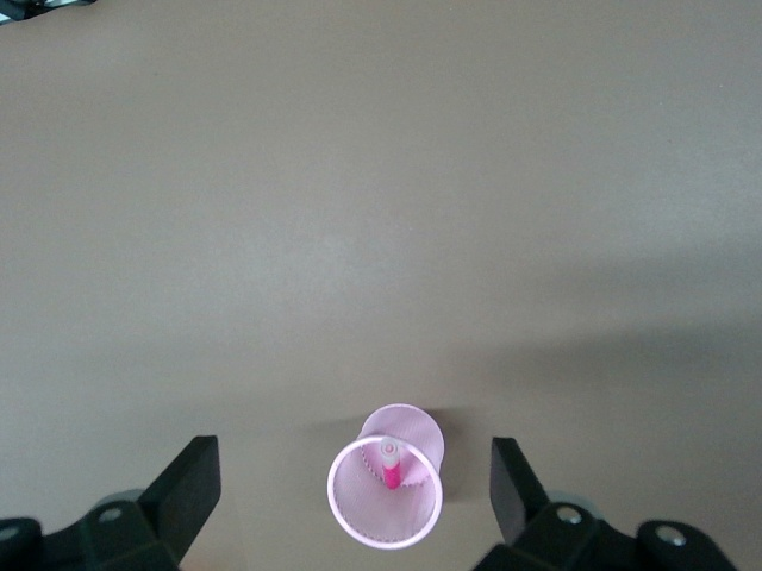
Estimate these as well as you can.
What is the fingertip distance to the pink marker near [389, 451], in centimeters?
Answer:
19.7 cm
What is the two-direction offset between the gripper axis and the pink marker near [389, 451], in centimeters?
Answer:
right by 1.4 cm; down by 7.6 cm
